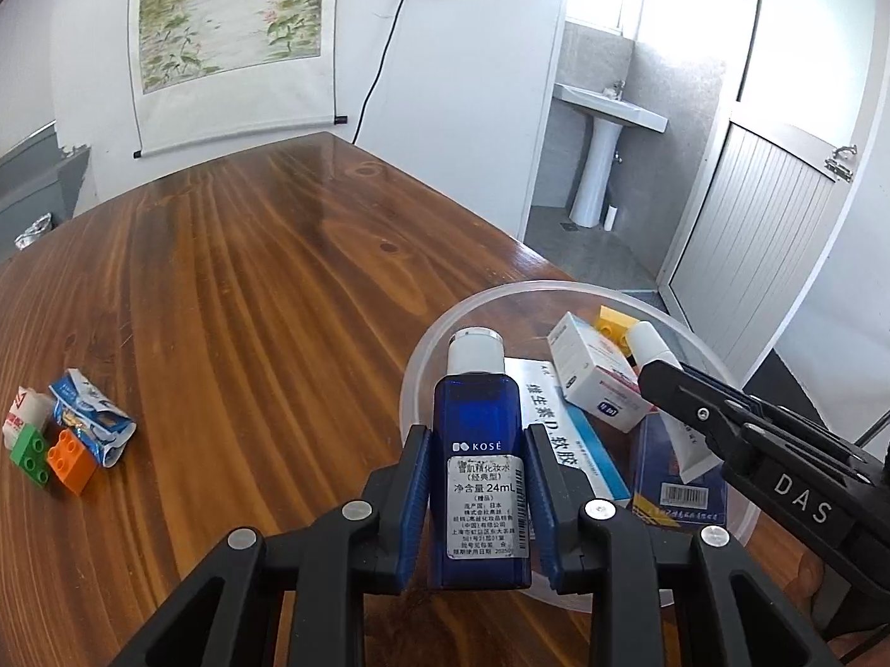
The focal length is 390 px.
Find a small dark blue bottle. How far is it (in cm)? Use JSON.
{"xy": [477, 421], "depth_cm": 11.4}
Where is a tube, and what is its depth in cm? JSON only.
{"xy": [651, 345], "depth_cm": 16.9}
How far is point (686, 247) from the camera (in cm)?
150.8
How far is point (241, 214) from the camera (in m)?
0.389
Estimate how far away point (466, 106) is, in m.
1.050
